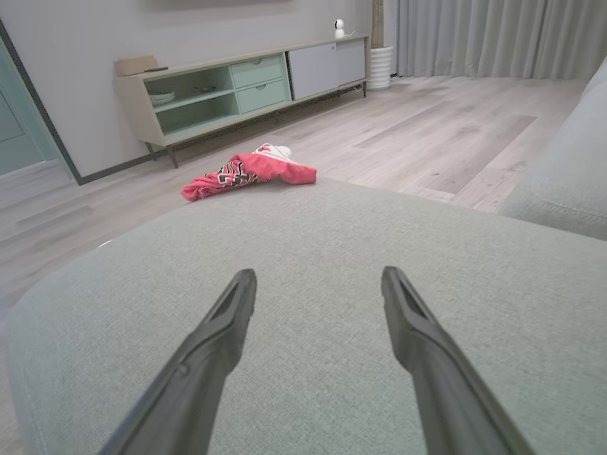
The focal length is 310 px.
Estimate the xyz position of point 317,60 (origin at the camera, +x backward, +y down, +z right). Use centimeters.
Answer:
(-240.8, -124.3, 10.9)

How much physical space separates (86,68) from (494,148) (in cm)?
219.7

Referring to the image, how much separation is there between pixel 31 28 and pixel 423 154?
6.665ft

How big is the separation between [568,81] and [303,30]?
7.504 feet

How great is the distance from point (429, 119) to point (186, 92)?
5.191 ft

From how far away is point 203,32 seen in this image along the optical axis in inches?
84.20

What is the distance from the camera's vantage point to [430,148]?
1628 mm

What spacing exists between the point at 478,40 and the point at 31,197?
3.916m

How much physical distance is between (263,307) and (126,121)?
6.969 ft

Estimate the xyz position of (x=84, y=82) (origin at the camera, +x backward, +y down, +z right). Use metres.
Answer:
(-1.780, -0.799, -1.207)

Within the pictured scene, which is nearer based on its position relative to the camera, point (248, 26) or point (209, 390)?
point (209, 390)

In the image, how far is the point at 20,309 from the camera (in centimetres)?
38.1

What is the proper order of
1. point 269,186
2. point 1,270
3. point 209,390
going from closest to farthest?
1. point 209,390
2. point 269,186
3. point 1,270

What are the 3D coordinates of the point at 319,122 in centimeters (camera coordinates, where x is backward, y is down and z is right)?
(-239.4, -77.8, 12.4)

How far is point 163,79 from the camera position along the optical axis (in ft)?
6.293

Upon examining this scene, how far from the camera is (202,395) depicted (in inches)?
2.59

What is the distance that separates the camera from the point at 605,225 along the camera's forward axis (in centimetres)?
39.7

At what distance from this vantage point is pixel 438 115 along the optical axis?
215.1cm

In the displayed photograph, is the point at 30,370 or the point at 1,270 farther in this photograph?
the point at 1,270

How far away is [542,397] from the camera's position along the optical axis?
0.169m

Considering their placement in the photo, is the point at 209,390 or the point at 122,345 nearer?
the point at 209,390

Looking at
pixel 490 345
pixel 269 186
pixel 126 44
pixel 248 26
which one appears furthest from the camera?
pixel 248 26

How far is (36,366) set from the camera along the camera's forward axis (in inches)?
11.38
